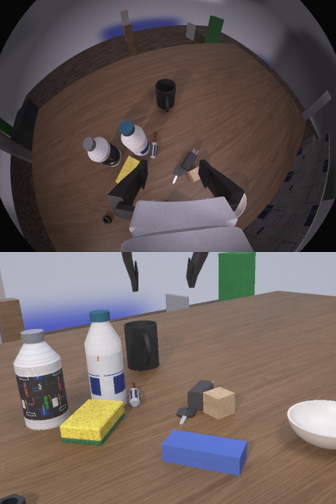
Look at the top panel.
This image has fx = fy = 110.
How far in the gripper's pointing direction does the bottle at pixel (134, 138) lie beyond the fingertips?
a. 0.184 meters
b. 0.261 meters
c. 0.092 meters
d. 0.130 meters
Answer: c. 0.092 meters
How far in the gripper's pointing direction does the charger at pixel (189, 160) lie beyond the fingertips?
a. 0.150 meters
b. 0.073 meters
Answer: a. 0.150 meters
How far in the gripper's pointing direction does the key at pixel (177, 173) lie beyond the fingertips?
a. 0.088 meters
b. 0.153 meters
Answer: b. 0.153 meters
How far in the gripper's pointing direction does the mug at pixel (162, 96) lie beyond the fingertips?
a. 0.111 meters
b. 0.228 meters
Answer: b. 0.228 meters
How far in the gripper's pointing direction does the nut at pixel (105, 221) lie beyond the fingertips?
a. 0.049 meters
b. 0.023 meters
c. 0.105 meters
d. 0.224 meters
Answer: a. 0.049 meters
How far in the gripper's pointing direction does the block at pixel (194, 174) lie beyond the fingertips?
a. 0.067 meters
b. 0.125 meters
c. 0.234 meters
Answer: b. 0.125 meters
